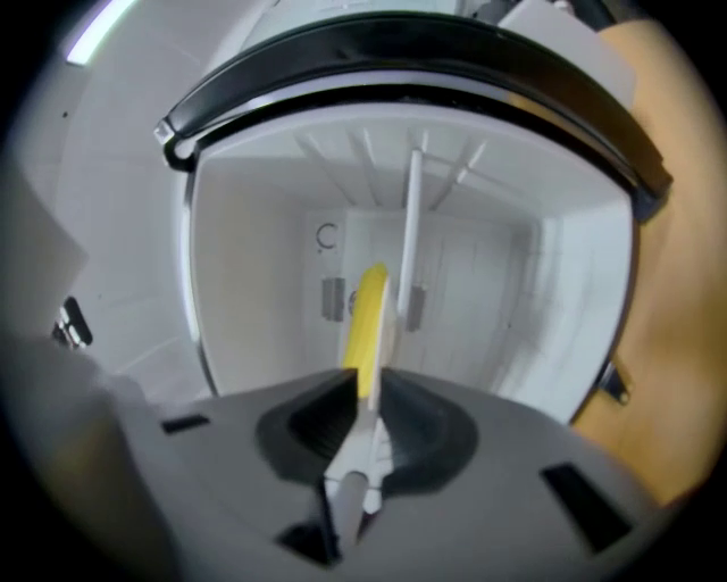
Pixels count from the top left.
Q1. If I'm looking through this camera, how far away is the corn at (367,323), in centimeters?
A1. The camera is 16.4 cm from the corn at (367,323).

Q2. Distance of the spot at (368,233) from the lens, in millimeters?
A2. 284 mm, roughly.

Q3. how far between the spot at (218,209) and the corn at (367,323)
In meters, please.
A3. About 0.189 m.

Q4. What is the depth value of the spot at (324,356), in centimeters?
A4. It's 34.5 cm away.

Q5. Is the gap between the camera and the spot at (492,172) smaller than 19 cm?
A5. Yep

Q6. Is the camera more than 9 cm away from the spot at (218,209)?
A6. Yep

